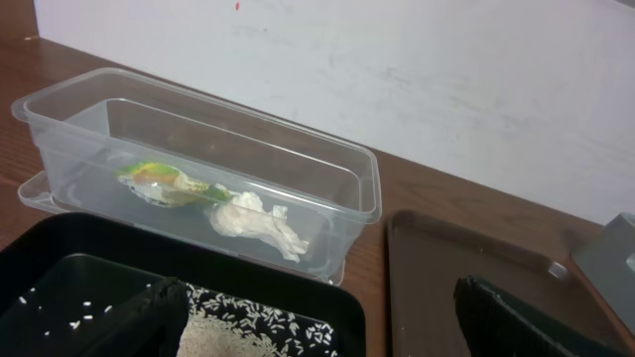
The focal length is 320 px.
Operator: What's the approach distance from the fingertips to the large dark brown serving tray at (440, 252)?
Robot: around 0.269 m
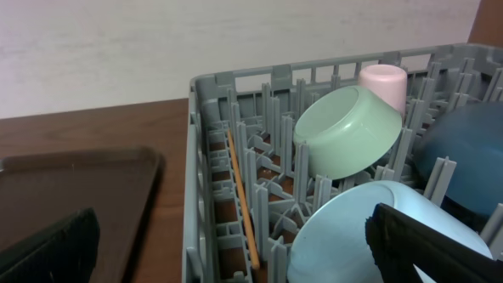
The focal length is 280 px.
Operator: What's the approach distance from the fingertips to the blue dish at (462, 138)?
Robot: around 0.151 m
